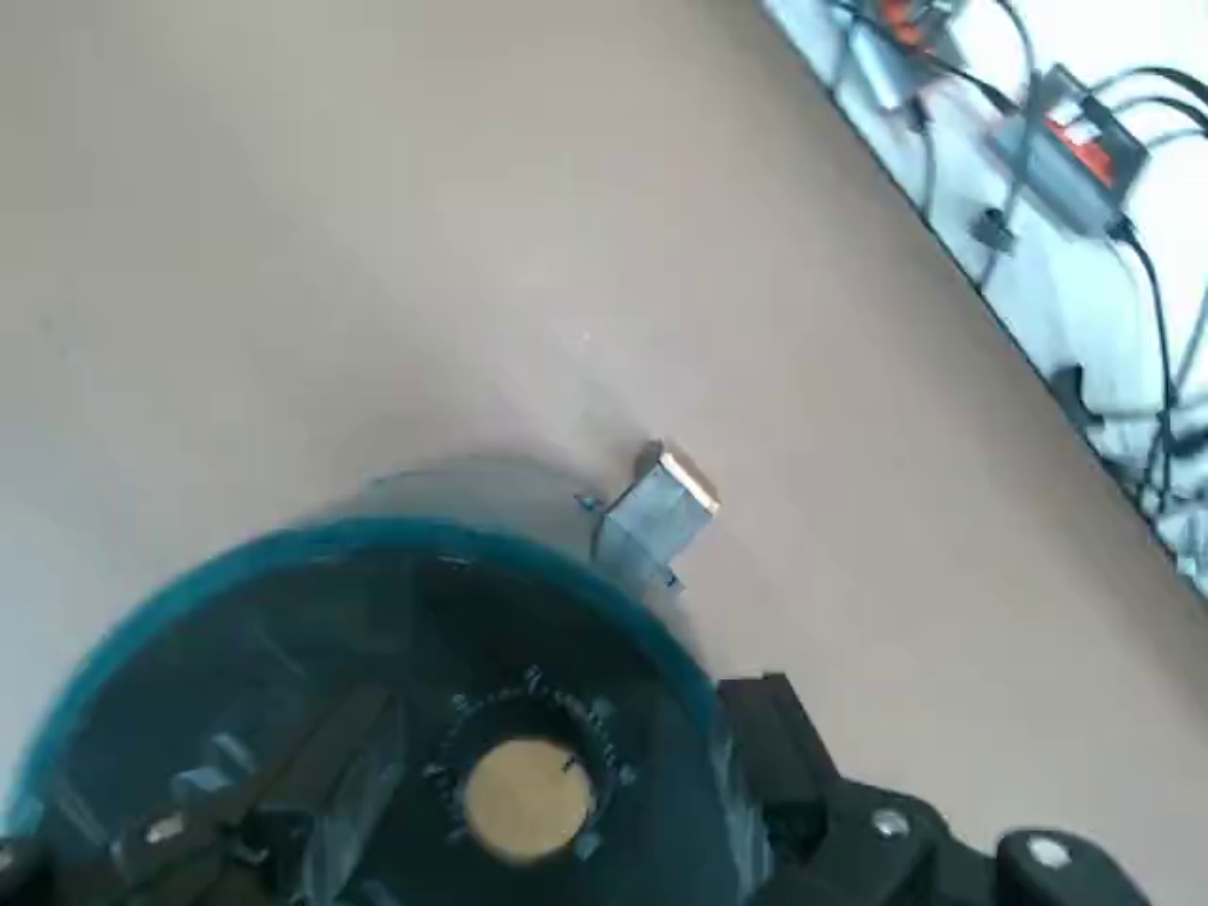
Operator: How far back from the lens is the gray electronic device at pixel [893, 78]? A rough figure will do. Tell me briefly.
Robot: The depth is 455mm.
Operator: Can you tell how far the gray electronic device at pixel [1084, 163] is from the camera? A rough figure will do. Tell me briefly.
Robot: I'd say 460mm.
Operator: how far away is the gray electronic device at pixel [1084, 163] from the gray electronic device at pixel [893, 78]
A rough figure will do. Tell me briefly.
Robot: Around 134mm, point to point.
